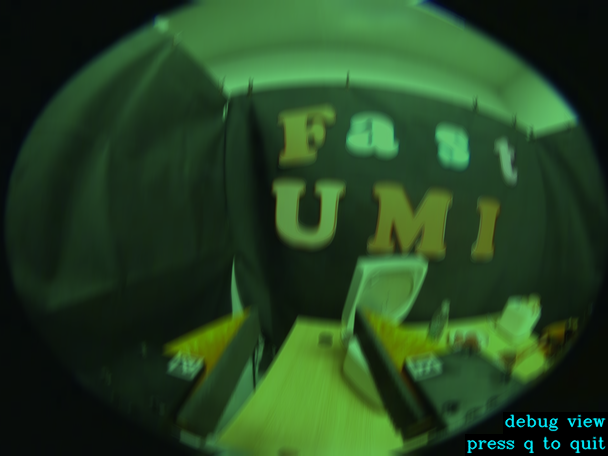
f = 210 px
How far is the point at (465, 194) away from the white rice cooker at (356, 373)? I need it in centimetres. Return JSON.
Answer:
{"result_cm": 91.9}
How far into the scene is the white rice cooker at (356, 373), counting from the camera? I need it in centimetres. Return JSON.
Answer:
{"result_cm": 37.5}
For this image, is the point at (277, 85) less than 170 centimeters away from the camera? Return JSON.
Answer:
{"result": true}
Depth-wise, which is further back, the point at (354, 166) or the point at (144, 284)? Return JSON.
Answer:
{"result": "point at (354, 166)"}
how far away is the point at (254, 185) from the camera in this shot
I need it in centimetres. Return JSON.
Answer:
{"result_cm": 97.0}
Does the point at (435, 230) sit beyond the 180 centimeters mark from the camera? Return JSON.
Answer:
{"result": false}
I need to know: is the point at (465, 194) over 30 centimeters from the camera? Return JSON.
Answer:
{"result": true}
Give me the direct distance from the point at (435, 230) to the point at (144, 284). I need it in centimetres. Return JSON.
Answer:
{"result_cm": 109.4}
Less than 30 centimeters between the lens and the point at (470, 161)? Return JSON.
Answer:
{"result": false}
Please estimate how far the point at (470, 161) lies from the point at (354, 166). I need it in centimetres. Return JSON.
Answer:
{"result_cm": 61.3}
